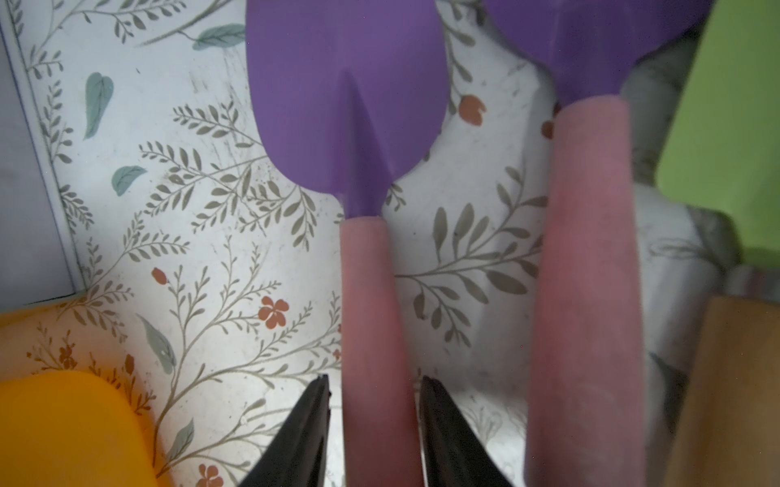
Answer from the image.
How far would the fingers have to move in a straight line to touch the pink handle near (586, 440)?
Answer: 58 millimetres
